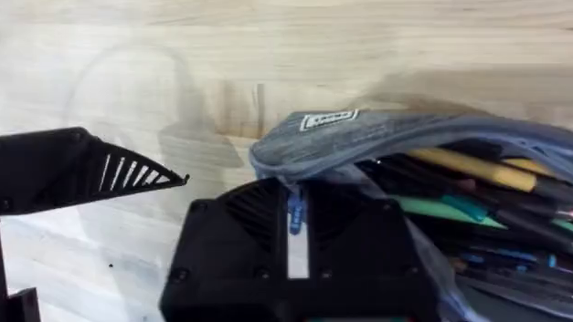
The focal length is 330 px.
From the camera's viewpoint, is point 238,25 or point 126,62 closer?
point 238,25

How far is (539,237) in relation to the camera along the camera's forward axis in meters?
0.195

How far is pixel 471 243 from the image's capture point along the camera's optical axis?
0.209 m

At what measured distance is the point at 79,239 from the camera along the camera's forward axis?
0.368 metres

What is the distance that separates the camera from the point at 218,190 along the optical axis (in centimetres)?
29.7

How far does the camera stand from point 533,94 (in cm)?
20.4

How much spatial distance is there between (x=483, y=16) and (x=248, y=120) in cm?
18.3

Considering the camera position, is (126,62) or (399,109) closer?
(399,109)

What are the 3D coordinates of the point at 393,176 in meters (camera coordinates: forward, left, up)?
(0.211, -0.068, -0.010)

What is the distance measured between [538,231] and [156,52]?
323 millimetres

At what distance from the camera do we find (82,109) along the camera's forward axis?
350 millimetres

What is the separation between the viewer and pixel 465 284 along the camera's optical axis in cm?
21.0

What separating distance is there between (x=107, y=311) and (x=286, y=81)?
0.312 m

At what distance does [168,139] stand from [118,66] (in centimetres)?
9.2

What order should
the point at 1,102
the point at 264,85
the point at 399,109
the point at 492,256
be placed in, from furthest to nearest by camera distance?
1. the point at 1,102
2. the point at 264,85
3. the point at 399,109
4. the point at 492,256

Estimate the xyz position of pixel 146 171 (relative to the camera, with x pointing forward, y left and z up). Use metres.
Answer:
(0.208, 0.086, -0.006)

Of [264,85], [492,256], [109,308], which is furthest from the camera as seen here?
[109,308]

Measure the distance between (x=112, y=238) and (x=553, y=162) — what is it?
379mm

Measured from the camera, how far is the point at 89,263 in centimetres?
36.7

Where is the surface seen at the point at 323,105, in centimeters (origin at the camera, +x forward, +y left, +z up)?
(25.5, -2.8, 4.3)

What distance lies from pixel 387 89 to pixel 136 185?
0.585ft

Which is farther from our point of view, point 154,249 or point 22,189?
point 154,249

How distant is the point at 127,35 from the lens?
31.9cm
